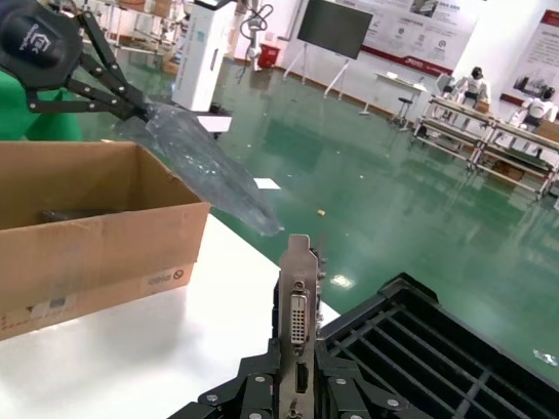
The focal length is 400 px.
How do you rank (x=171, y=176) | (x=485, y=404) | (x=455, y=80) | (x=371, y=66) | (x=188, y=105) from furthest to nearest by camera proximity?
1. (x=371, y=66)
2. (x=455, y=80)
3. (x=188, y=105)
4. (x=171, y=176)
5. (x=485, y=404)

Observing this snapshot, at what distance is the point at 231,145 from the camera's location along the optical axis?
142.01 inches

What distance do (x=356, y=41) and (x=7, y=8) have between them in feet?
22.63

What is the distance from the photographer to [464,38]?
19.916ft

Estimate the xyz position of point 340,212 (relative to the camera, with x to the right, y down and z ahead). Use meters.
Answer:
(0.456, 0.023, 3.053)

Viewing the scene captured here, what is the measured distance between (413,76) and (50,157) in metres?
6.77

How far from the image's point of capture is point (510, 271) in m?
3.06

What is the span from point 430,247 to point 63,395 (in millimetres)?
2893

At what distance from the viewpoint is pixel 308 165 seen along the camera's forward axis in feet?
12.36

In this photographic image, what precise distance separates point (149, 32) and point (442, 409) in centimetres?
630.9

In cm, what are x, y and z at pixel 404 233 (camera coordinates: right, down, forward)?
(95.9, 18.1, 310.0)

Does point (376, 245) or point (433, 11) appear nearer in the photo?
point (376, 245)

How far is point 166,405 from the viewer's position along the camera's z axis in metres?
0.48

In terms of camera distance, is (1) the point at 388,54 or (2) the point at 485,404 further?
(1) the point at 388,54

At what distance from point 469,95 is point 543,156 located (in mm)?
1310

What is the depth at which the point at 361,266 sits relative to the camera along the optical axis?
2.44m

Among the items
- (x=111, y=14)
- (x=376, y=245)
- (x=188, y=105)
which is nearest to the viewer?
(x=376, y=245)

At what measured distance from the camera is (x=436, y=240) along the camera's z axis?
124.08 inches

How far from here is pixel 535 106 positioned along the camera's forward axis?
211.39 inches

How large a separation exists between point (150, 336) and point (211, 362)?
0.310 feet

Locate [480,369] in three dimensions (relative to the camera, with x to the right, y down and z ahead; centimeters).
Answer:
(26.9, 21.4, 53.9)

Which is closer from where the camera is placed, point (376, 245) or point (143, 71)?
point (376, 245)

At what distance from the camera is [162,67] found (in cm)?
554.4
